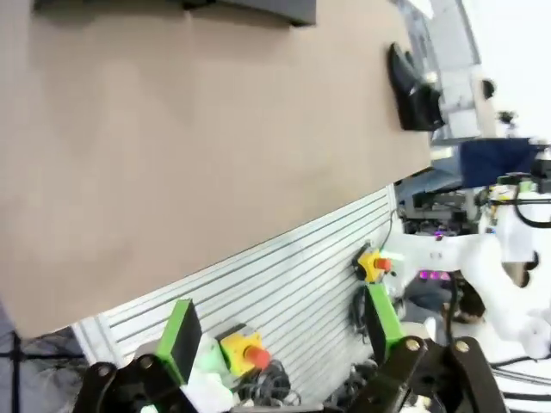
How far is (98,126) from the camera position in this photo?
31.3 centimetres

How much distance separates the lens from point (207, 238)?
0.421 metres

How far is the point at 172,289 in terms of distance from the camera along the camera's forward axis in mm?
533

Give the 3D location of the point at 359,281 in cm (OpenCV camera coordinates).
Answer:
(25.9, 22.3, 94.9)

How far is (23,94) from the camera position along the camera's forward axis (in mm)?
244

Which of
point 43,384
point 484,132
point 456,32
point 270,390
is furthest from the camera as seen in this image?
point 456,32

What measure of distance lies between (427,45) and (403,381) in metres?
4.531

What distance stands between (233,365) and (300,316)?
0.249 m

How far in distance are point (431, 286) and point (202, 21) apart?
2944 mm

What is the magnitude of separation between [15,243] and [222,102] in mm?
330

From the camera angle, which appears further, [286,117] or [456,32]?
[456,32]

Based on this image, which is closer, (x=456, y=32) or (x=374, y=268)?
(x=374, y=268)

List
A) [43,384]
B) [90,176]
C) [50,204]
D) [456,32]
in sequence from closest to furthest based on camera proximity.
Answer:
[50,204] → [90,176] → [43,384] → [456,32]

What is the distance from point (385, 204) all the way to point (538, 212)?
2533 mm

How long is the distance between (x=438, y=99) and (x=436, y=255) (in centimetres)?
47.1

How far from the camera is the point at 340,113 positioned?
0.631 m

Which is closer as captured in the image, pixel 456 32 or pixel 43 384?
pixel 43 384

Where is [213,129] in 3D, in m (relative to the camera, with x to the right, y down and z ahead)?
(-0.090, -0.114, 0.422)

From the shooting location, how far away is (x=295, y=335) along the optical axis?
0.752 meters

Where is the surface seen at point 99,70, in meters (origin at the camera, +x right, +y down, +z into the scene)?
(-0.212, -0.167, 0.306)

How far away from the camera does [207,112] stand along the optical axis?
0.415 metres

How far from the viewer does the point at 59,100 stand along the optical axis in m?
0.276

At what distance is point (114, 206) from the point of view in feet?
1.082
